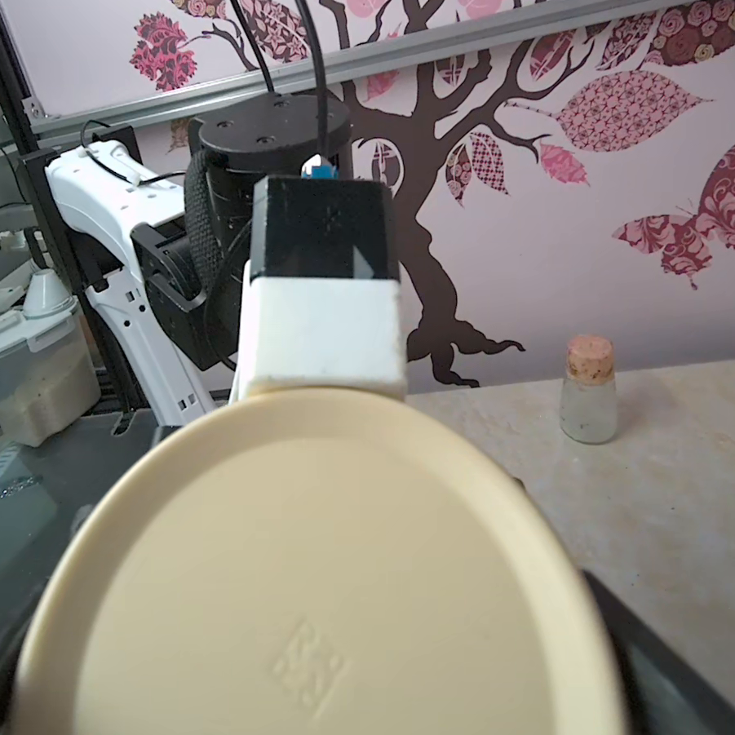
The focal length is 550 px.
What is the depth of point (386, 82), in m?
0.677
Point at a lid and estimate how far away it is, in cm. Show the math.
Pixel: (314, 623)
Edges: (42, 596), (590, 596)
Size in the image = 590 - 42 = 548 px
True size ~ 7.4 cm
Depth = focal length * true size / size in the image = 550 * 7.4 / 548 = 7.4 cm
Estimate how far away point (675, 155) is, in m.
0.679
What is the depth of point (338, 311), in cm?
10.8
